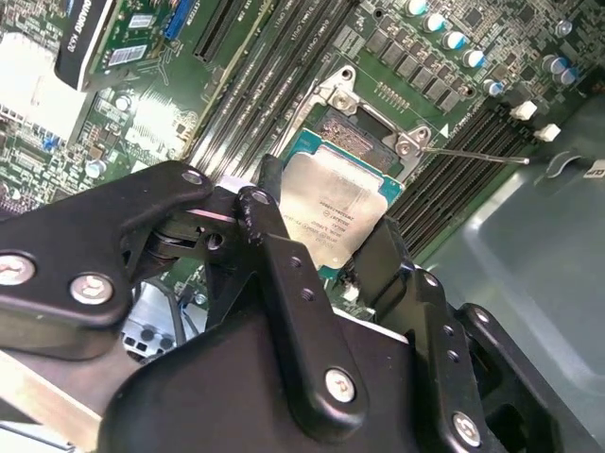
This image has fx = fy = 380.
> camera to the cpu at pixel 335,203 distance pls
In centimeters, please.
In camera coordinates, the cpu at pixel 335,203 has a depth of 14.2 centimetres.
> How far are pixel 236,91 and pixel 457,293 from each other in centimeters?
Taking depth into account, pixel 236,91 and pixel 457,293 are 17.3 centimetres apart.
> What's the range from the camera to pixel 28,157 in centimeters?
Pixel 28,157 has a depth from the camera of 22.4 centimetres.
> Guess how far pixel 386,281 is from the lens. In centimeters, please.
Measured from the camera, pixel 386,281 is 12.8 centimetres away.
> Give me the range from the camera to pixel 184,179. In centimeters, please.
The camera's distance to pixel 184,179 comes out to 10.1 centimetres.
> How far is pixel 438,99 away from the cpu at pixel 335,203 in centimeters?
The vector from pixel 438,99 to the cpu at pixel 335,203 has a length of 11.2 centimetres.
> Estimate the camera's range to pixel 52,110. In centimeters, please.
The image puts pixel 52,110 at a depth of 20.4 centimetres.
